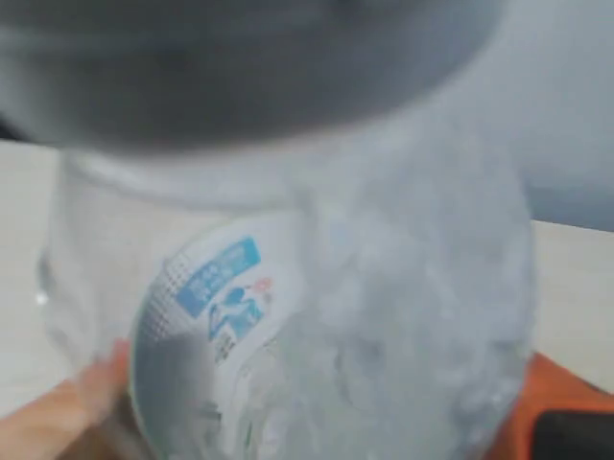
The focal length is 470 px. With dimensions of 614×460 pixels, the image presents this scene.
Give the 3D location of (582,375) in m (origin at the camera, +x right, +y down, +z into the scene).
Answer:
(0.254, 0.152, 0.437)

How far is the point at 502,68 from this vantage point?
1.758 ft

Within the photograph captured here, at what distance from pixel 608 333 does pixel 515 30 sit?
32.2cm

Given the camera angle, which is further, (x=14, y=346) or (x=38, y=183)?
(x=38, y=183)

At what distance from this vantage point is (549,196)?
0.639 metres

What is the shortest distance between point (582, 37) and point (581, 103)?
0.258ft

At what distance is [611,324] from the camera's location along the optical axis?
18.83 inches

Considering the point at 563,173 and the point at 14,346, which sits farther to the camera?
the point at 563,173

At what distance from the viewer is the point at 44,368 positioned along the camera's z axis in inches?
16.48

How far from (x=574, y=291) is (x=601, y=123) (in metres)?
0.200

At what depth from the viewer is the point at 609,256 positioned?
547mm

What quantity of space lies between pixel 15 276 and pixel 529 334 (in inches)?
20.57

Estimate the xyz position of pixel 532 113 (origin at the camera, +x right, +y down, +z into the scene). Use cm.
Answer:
(26.9, -11.4, 56.5)

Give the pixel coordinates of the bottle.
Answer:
(317, 327)

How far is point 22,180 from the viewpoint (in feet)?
1.978

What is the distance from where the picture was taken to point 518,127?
22.92 inches

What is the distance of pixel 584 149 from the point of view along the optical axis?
57.9 cm

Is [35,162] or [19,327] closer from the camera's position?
[19,327]
